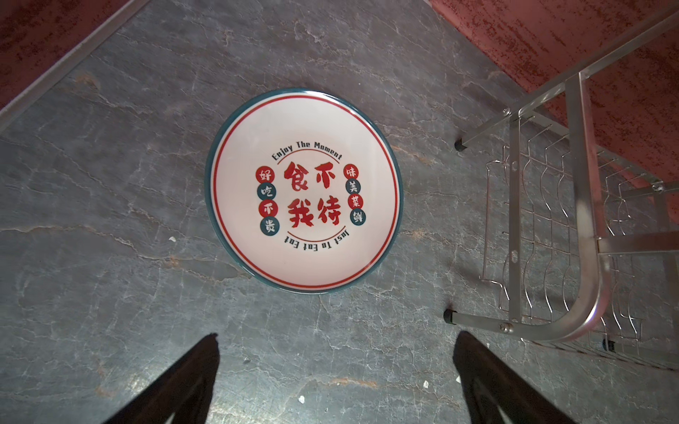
Q1. camera to the spot at pixel [576, 46] distance pls
A1. 38.4 cm.

Q2. camera to the spot at pixel [271, 387] distance pls
A2. 22.5 cm.

Q3. camera to the spot at pixel [590, 208] distance pls
A3. 18.8 cm.

Q4. camera to the spot at pixel [283, 131] distance pls
A4. 25.8 cm.

Q5. camera to the spot at pixel [93, 258] distance pls
A5. 20.3 cm.

Q6. camera to the spot at pixel [247, 258] distance pls
A6. 20.9 cm.

Q7. Estimate the real-world distance between the spot at pixel [283, 131] and the spot at pixel [271, 387].
A7. 23.9 cm.

